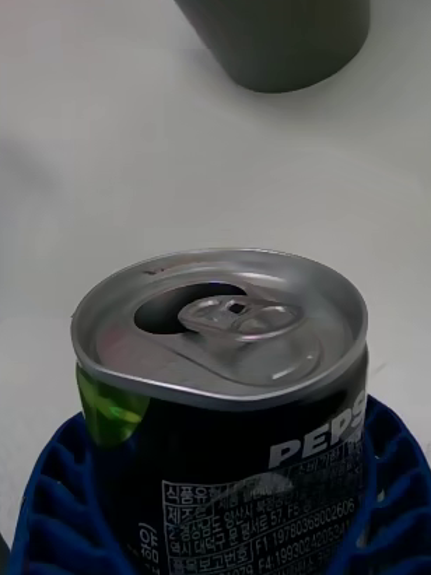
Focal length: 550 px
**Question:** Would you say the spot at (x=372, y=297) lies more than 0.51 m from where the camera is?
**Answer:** Nope

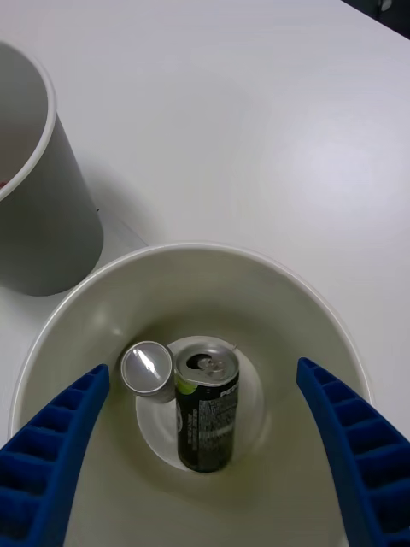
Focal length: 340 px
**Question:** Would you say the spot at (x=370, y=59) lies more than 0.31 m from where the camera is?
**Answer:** Yep

